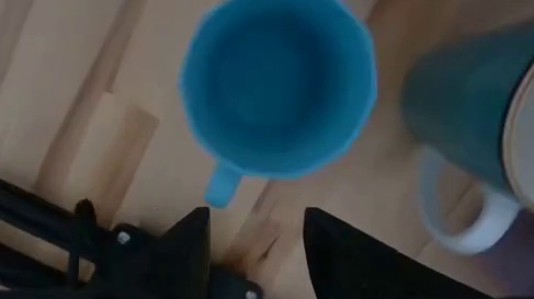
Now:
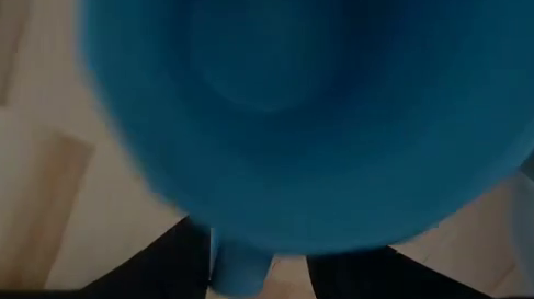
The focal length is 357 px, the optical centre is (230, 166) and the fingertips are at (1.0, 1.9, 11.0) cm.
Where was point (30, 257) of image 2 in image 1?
[110, 191]
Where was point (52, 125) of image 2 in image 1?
[137, 104]
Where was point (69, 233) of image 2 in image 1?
[138, 175]
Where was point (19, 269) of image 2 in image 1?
[102, 199]
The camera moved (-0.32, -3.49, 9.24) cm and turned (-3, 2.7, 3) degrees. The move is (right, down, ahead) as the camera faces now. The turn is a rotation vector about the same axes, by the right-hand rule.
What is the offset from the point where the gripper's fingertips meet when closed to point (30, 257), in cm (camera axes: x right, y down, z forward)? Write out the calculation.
In image 1: (110, 191)
Lens distortion: small
Corrected for the turn = (110, 191) rotated by (3, -2.7, -3) degrees = (92, 179)
Shift in y = 179 − 257 = -78 px
Pixels from centre = 179 − 166 = 13 px
Depth = (focal length × move down − pixels from centre × move ahead) / shift = (357 × (-3.49) − 13 × 9.24) / (-78) = (-1245.93 − 120.12) / (-78) = -1366.05 / (-78) = 17.5 cm
Right of the camera ≈ -9.9 cm
Down from the camera ≈ 4.6 cm
Offset = (right, down, depth) − fingertips = (-9.9, 4.6, 17.5) − (1.0, 1.9, 11.0) = (-10.9, 2.7, 6.5) cm
Between the fingers? no
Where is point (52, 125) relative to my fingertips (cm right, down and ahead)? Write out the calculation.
In image 1: (137, 104)
Lens distortion: small
Corrected for the turn = (137, 104) rotated by (3, -2.7, -3) degrees = (114, 89)
Shift in x = 114 − 52 = 62 px
Pixels from centre = 114 − 230 = -116 px
Depth = (focal length × move right − pixels from centre × move ahead) / shift = (357 × (-0.32) − (-116) × 9.24) / 62 = (-114.24 − (-1071.84)) / 62 = 957.6 / 62 = 15.4 cm
Right of the camera = (x − centre x) × depth / focal length = (52 − 230) × 15.4 / 357 = -7.7 cm
Down from the camera = (y − centre y) × depth / focal length = (125 − 166) × 15.4 / 357 = -1.8 cm
Offset = (right, down, depth) − fingertips = (-7.7, -1.8, 15.4) − (1.0, 1.9, 11.0) = (-8.7, -3.7, 4.4) cm
Between the fingers? no
